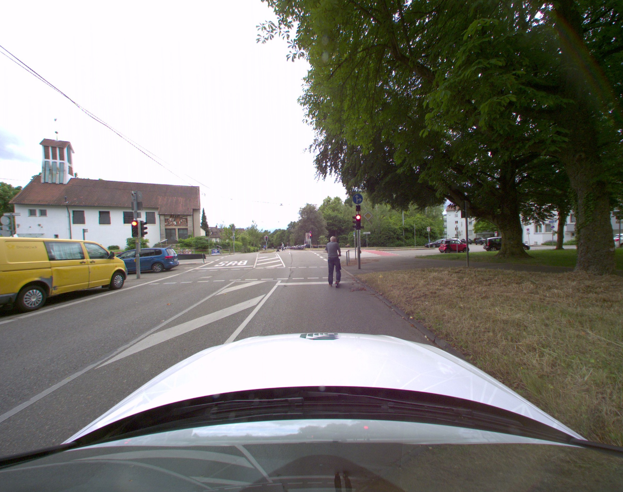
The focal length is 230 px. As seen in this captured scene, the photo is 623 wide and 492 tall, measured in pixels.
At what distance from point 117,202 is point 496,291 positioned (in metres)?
53.3

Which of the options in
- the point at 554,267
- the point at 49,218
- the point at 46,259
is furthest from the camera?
the point at 49,218

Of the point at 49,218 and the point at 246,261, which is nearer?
the point at 246,261

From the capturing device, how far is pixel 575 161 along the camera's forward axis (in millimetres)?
5575

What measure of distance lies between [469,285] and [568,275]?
226 cm

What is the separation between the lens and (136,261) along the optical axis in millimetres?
14662

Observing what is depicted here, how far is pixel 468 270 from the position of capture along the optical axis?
27.2 feet

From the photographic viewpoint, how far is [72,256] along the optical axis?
741cm

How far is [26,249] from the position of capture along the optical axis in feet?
20.1

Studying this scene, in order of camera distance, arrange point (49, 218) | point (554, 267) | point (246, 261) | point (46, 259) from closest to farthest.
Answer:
point (46, 259) → point (554, 267) → point (246, 261) → point (49, 218)

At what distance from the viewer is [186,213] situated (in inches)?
1722

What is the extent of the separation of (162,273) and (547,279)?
17.9m

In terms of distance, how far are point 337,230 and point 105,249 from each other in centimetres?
6657

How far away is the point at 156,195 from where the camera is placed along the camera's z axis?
149 ft

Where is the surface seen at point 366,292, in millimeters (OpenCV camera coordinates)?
(1582, 1486, 7263)

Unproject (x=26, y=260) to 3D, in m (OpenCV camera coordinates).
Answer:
(-7.54, 0.42, 6.07)

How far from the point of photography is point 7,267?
18.5 feet

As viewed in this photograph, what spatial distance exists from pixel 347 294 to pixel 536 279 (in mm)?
4816

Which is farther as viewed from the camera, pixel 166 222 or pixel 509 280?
pixel 166 222

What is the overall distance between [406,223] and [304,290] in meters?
40.7

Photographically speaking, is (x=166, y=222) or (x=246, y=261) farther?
(x=166, y=222)

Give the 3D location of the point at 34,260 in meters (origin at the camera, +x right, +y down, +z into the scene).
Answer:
(-7.57, 0.43, 6.28)

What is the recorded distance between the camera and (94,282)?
8.06 m
